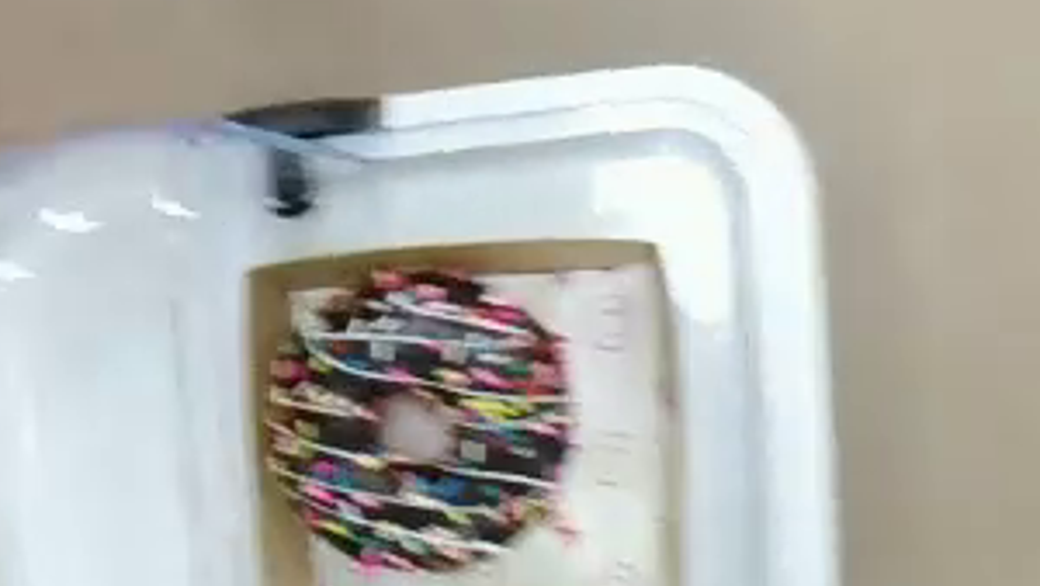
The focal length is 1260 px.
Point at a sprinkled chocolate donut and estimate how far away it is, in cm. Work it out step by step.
Location: (410, 351)
Edge pixels: (268, 421), (570, 421)
Size in pixels = 570 − 268 = 302 px
True size ≈ 9.1 cm
Depth = focal length × true size / size in pixels = 1260 × 9.1 / 302 = 38.0 cm
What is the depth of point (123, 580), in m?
0.423
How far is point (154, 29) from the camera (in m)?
0.404
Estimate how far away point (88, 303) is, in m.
0.407
